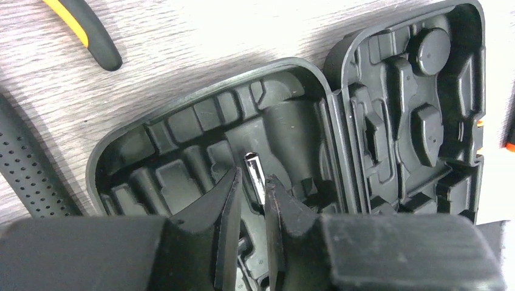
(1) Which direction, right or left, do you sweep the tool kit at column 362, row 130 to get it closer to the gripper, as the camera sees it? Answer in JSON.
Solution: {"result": "left"}
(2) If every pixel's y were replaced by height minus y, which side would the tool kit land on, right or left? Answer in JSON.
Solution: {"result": "right"}
